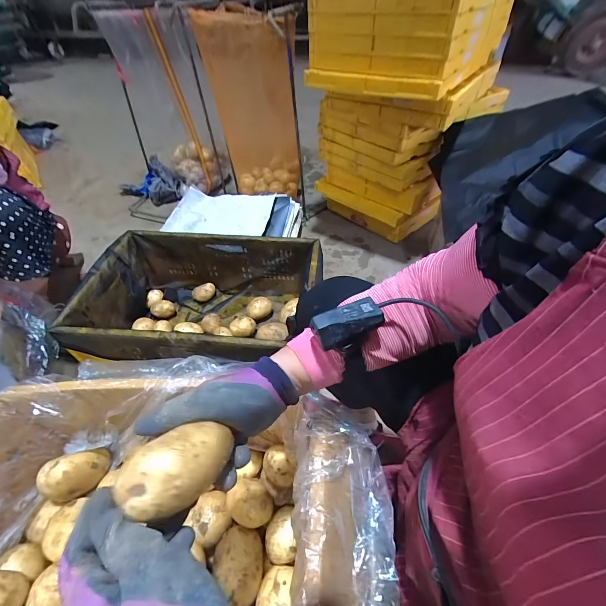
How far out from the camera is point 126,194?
161.3 centimetres

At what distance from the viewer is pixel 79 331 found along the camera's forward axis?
2.330 feet

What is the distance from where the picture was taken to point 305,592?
29.6 centimetres

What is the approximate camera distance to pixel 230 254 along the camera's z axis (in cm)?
98.8

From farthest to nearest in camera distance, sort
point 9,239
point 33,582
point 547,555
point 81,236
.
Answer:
point 81,236 → point 9,239 → point 33,582 → point 547,555

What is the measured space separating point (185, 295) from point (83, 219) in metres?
0.732

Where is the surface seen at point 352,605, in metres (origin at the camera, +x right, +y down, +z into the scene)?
(0.050, 0.304, 0.310)

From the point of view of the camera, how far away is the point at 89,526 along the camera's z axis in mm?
215

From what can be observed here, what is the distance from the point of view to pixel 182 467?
23.2cm

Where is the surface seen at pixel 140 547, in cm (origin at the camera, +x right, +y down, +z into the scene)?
(-10.5, 15.7, 19.8)

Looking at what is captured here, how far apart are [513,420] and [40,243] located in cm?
97.9

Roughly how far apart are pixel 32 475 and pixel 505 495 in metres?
0.642

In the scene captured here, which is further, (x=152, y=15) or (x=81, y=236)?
(x=81, y=236)

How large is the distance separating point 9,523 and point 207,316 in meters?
0.581

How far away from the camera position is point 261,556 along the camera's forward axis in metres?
0.486

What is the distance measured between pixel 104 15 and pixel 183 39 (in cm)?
28.7

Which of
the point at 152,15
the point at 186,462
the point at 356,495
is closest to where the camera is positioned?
the point at 186,462

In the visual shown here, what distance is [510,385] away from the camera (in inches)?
8.21

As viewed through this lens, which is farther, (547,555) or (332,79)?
(332,79)

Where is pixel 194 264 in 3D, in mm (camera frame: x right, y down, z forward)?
(-362, -130, 1031)

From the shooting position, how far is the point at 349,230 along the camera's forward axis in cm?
135.4

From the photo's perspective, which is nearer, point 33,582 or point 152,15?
point 33,582

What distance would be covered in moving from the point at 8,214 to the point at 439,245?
4.305 feet
